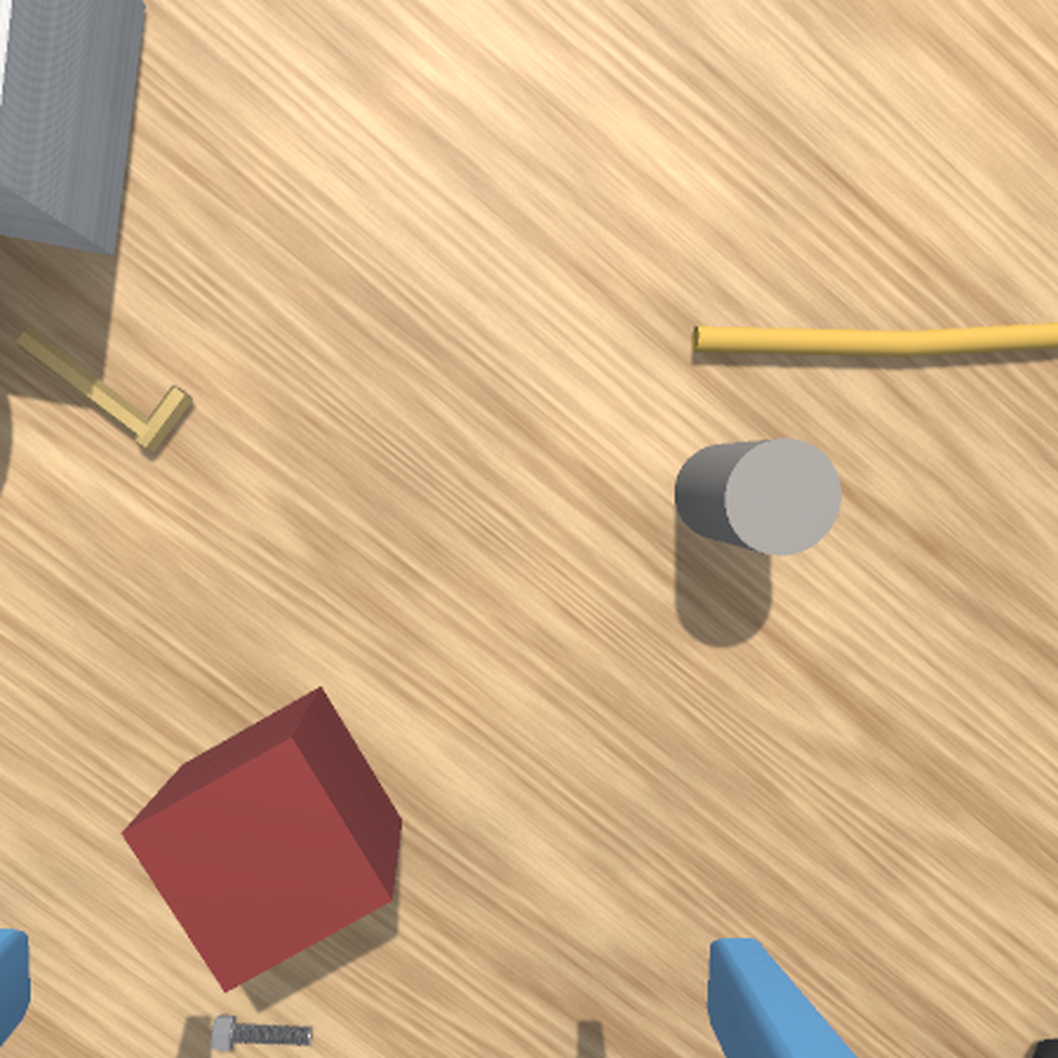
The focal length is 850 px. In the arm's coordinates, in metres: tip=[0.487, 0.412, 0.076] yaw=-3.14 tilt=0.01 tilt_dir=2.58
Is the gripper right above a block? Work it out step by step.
Block: pixel (271, 840)
Going straight down, the gripper lands at: (408, 724)
Offset right in the image ≈ -0.027 m
Offset up in the image ≈ -0.013 m
Image right, in the arm's axes = (cos(yaw), sin(yaw)) = (cos(-3.14), sin(-3.14)) = (-1.000, -0.002)
Image up, in the arm's axes = (-sin(yaw), cos(yaw)) = (0.002, -1.000)
Move = offset right · image right + offset up · image up = -0.027 · (-1.000, -0.002) + (-0.013) · (0.002, -1.000) = (0.027, 0.013) m
Goal = tip + move = (0.487, 0.412) + (0.027, 0.013) = (0.514, 0.425) m
Length of the move = √(0.027² + 0.013²) = 0.030 m
Lined up (within 0.02 m)? 0.030 ≥ 0.02, so no
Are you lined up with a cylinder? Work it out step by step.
Cylinder: pixel (760, 494)
Going straight down, the gripper lands at: (408, 724)
Offset right in the image ≈ 0.074 m
Offset up in the image ≈ 0.063 m
Image right, in the arm's axes = (cos(yaw), sin(yaw)) = (cos(-3.14), sin(-3.14)) = (-1.000, -0.002)
Image up, in the arm's axes = (-sin(yaw), cos(yaw)) = (0.002, -1.000)
Move = offset right · image right + offset up · image up = 0.074 · (-1.000, -0.002) + 0.063 · (0.002, -1.000) = (-0.074, -0.063) m
Goal = tip + move = (0.487, 0.412) + (-0.074, -0.063) = (0.413, 0.349) m
Length of the move = √((-0.074)² + (-0.063)²) = 0.097 m
Lined up (within 0.02 m)? 0.097 ≥ 0.02, so no
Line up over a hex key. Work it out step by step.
Hex key: pixel (106, 396)
Going straight down, the gripper lands at: (408, 724)
Offset right in the image ≈ -0.074 m
Offset up in the image ≈ 0.082 m
Image right, in the arm's axes = (cos(yaw), sin(yaw)) = (cos(-3.14), sin(-3.14)) = (-1.000, -0.002)
Image up, in the arm's axes = (-sin(yaw), cos(yaw)) = (0.002, -1.000)
Move = offset right · image right + offset up · image up = -0.074 · (-1.000, -0.002) + 0.082 · (0.002, -1.000) = (0.074, -0.082) m
Goal = tip + move = (0.487, 0.412) + (0.074, -0.082) = (0.561, 0.330) m
Length of the move = √(0.074² + (-0.082)²) = 0.110 m
Already lined up (within 0.02 m)? 0.110 ≥ 0.02, so no
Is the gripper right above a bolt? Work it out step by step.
Bolt: pixel (255, 1033)
Going straight down, the gripper lands at: (408, 724)
Offset right in the image ≈ -0.038 m
Offset up in the image ≈ -0.083 m
Image right, in the arm's axes = (cos(yaw), sin(yaw)) = (cos(-3.14), sin(-3.14)) = (-1.000, -0.002)
Image up, in the arm's axes = (-sin(yaw), cos(yaw)) = (0.002, -1.000)
Move = offset right · image right + offset up · image up = -0.038 · (-1.000, -0.002) + (-0.083) · (0.002, -1.000) = (0.038, 0.083) m
Goal = tip + move = (0.487, 0.412) + (0.038, 0.083) = (0.525, 0.495) m
Length of the move = √(0.038² + 0.083²) = 0.091 m
Lined up (within 0.02 m)? 0.091 ≥ 0.02, so no
